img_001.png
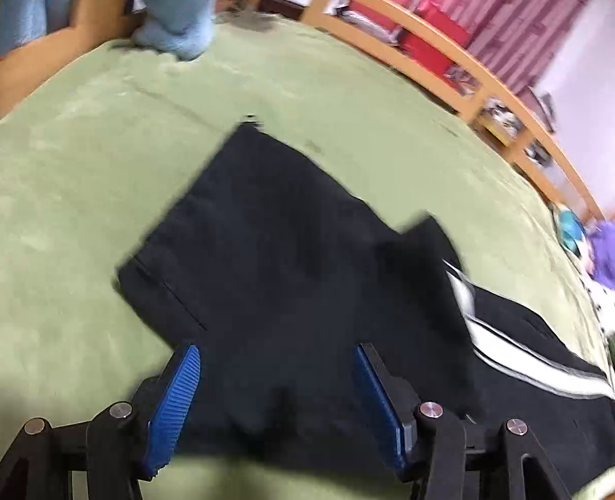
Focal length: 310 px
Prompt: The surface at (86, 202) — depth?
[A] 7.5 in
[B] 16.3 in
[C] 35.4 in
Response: A

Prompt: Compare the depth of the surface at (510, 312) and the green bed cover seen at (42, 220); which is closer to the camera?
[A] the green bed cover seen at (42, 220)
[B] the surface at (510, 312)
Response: A

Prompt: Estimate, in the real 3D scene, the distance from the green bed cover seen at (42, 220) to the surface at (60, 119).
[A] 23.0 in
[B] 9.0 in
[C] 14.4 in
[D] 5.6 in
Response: D

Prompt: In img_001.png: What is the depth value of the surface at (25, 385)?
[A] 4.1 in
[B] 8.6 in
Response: A

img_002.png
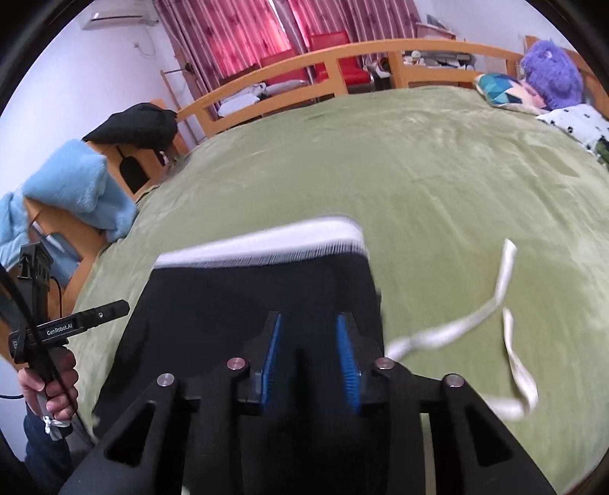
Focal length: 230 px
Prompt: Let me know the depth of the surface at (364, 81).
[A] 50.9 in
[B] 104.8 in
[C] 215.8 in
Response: A

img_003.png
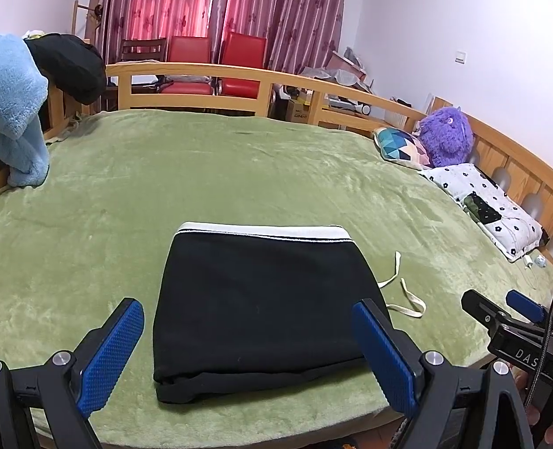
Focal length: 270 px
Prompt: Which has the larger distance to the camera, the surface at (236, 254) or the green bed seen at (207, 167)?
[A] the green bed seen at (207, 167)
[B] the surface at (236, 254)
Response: A

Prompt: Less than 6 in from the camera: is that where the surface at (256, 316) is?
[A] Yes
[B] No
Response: B

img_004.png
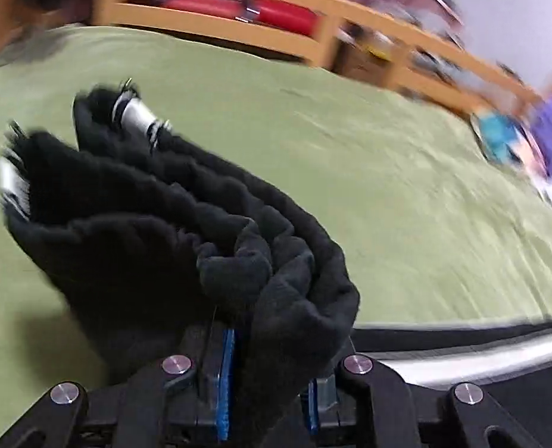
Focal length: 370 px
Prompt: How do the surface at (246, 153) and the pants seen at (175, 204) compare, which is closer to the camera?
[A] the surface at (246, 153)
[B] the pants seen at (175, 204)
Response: B

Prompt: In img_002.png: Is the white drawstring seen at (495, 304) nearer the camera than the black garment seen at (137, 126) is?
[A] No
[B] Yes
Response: B

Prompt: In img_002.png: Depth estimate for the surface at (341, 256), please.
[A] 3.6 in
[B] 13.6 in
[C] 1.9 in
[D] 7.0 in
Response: D

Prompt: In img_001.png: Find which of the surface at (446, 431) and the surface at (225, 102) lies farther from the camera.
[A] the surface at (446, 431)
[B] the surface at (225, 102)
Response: B

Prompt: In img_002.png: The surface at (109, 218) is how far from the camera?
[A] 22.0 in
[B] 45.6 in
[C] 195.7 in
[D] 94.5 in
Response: A

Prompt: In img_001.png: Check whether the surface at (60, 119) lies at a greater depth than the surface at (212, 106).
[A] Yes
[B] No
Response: B

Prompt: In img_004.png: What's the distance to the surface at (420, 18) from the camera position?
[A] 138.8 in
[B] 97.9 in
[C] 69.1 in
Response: C

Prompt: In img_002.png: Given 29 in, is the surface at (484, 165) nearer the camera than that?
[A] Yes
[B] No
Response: A

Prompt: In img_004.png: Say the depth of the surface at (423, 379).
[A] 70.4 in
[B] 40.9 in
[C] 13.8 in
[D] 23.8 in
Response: C

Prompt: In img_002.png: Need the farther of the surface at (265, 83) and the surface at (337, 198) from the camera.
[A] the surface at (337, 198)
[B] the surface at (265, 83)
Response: B

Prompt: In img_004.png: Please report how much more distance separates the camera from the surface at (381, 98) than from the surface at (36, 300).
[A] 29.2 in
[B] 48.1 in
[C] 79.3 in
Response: A

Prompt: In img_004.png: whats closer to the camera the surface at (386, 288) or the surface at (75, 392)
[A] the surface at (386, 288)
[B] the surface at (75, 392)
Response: B

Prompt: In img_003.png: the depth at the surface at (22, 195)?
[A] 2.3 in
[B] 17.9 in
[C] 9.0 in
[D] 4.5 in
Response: B

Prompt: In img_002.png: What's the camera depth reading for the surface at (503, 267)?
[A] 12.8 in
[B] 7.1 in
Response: B

